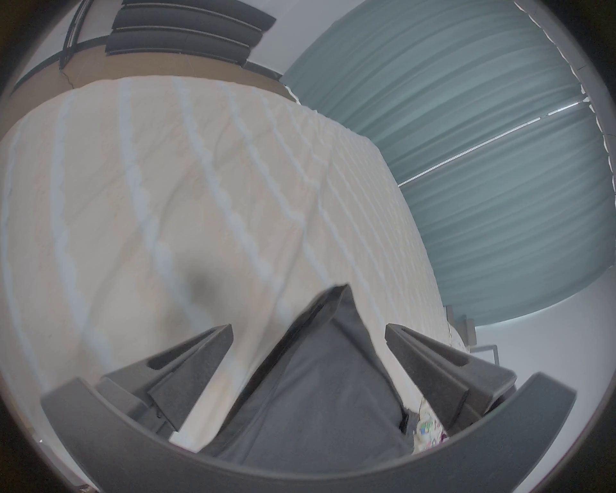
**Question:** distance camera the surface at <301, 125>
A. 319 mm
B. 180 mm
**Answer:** A

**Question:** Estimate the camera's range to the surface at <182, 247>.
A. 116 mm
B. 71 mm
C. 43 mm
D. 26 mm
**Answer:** A

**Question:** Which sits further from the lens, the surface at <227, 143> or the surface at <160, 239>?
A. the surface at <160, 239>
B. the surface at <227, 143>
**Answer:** B

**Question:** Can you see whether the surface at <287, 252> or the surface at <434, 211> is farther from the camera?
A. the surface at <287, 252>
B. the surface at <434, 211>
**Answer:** B

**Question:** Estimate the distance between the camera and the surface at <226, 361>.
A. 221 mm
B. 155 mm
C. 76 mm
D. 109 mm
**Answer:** D

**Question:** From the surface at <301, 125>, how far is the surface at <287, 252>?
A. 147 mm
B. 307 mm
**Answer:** B

